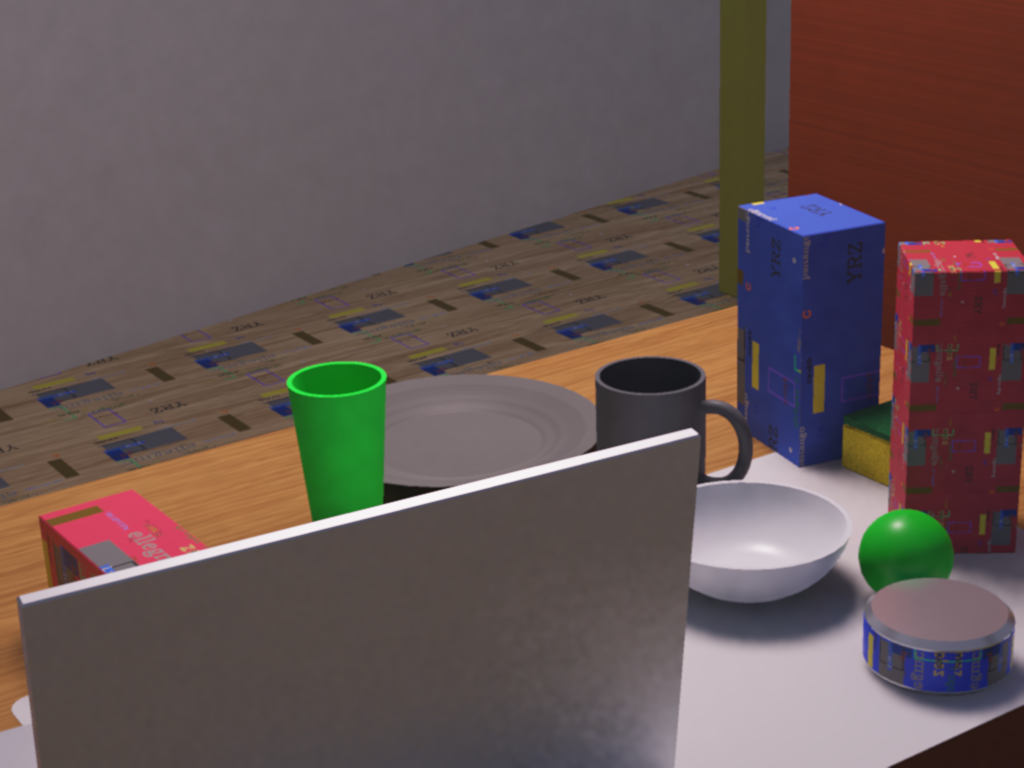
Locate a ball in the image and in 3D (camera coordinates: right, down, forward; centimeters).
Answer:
[904, 549], at (23.6, 10.0, 109.2)

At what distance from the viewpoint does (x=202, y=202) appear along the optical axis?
4.227 metres

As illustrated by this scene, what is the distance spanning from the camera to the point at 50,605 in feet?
2.380

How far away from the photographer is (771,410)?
1.345m

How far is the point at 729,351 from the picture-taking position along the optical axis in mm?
1561

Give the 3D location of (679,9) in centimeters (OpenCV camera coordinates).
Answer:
(48.4, -108.3, 524.6)

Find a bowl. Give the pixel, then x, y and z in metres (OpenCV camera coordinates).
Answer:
[763, 540], at (0.165, 0.103, 1.192)

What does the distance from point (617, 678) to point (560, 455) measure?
0.439 m

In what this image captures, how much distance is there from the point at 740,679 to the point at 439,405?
0.470 m

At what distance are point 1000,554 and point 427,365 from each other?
2879 millimetres

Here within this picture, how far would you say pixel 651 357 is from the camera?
1273mm

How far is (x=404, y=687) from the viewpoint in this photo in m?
0.834

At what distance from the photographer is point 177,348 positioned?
13.713 ft

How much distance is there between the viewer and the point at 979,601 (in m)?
1.049

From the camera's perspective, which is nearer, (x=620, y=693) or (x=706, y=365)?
(x=620, y=693)

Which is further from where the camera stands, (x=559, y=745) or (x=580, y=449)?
(x=580, y=449)

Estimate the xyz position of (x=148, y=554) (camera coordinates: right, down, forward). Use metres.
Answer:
(-0.213, 0.100, 1.064)

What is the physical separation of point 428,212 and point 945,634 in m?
3.797

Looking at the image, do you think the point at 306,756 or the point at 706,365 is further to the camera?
the point at 706,365
